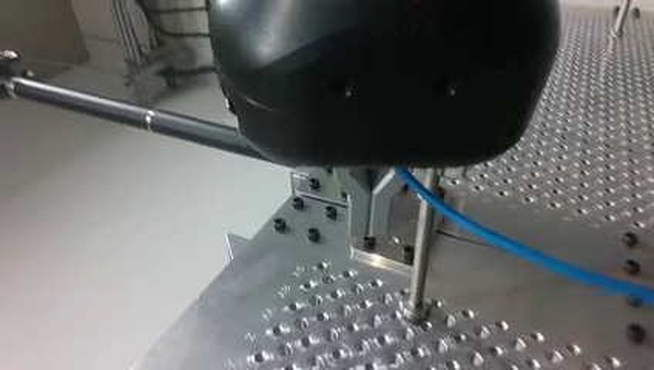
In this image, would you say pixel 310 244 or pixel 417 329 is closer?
pixel 417 329

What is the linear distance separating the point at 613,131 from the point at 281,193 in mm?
1186

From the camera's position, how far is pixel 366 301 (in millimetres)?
301

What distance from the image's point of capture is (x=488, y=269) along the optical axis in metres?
0.322

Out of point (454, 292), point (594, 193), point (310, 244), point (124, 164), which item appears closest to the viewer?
point (454, 292)

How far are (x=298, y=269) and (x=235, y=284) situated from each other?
44 mm

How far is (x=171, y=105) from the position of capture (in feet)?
6.917

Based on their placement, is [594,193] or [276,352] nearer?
[276,352]

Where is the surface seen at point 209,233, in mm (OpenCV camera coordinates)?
(-372, 103, 1416)

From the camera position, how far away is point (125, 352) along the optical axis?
1.085m

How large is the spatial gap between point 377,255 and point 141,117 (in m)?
0.398

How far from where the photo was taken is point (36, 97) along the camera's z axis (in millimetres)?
651

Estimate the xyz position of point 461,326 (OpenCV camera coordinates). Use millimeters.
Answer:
(78, 76, 283)

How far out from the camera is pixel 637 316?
0.940 ft

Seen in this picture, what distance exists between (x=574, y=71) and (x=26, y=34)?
2.501 meters

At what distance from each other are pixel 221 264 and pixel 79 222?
20.40 inches

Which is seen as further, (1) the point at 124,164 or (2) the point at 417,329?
(1) the point at 124,164

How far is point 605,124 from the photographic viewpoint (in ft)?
1.600

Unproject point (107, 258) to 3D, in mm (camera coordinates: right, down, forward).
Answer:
(-640, 167, 1338)

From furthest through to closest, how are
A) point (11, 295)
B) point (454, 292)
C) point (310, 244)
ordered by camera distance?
1. point (11, 295)
2. point (310, 244)
3. point (454, 292)

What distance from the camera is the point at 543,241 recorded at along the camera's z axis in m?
0.344

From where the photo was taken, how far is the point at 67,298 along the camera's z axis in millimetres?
1219

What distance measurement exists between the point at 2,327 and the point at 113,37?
171.4 cm
